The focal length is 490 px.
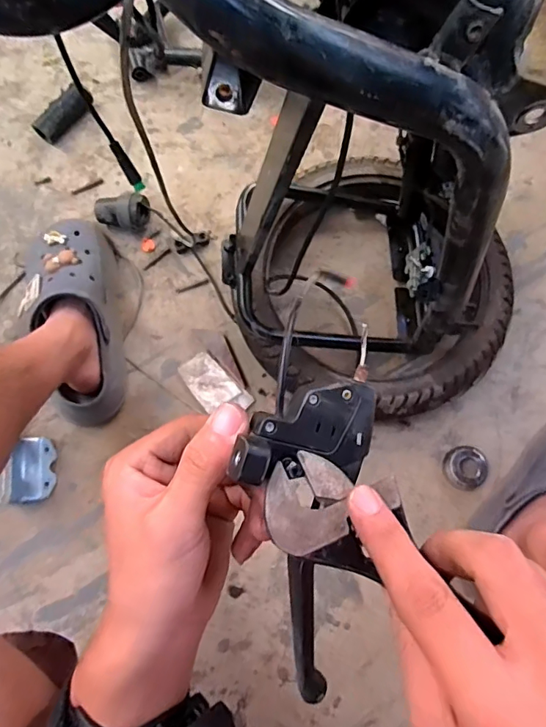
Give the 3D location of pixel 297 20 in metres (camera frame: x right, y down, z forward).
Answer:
(0.010, -0.143, 0.203)

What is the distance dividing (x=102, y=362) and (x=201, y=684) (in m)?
0.39

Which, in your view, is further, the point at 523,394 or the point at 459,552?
the point at 523,394

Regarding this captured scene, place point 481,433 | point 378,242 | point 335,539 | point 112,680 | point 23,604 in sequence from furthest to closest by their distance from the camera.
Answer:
point 378,242, point 481,433, point 23,604, point 112,680, point 335,539

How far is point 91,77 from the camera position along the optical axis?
76.1 cm

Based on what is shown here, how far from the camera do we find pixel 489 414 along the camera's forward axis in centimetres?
64.4

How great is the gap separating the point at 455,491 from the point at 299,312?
0.31m

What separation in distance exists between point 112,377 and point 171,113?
431 millimetres

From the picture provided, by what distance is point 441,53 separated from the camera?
0.751ft

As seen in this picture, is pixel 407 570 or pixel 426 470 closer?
pixel 407 570

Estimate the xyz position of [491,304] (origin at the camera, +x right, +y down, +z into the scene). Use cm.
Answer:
(28.1, -7.6, 62.7)

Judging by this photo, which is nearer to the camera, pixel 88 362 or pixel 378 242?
pixel 88 362

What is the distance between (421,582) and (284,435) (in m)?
0.08

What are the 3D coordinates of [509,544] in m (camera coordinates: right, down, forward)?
(0.082, 0.063, 0.169)

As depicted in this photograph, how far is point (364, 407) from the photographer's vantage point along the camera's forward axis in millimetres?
230

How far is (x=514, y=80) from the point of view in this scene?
0.931 ft

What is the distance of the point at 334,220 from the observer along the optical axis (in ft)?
2.33

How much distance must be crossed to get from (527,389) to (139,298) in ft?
1.77

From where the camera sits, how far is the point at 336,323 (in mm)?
666

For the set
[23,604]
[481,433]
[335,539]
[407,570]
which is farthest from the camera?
[481,433]

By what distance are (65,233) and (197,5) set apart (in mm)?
497

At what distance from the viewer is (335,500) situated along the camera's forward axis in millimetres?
202

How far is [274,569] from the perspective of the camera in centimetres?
58.8
